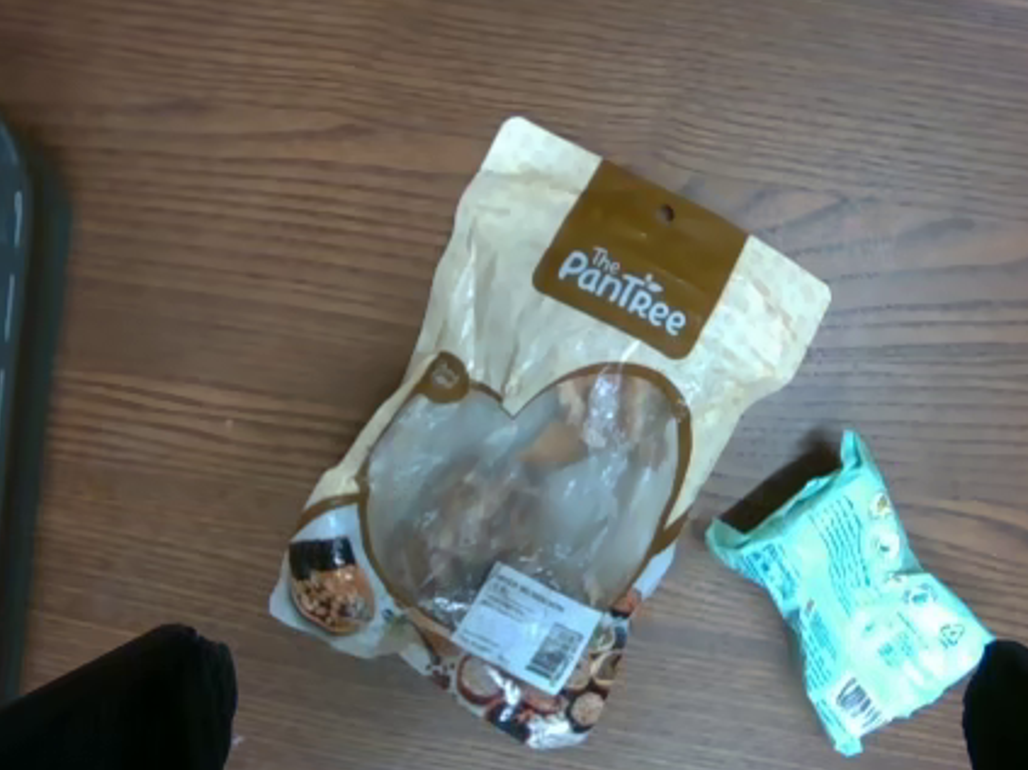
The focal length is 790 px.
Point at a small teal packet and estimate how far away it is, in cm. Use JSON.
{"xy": [856, 593], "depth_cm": 30.9}
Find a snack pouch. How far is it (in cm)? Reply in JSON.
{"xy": [550, 482], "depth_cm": 31.3}
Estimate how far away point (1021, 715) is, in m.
0.084
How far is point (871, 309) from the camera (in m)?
0.335
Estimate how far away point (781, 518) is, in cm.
30.1
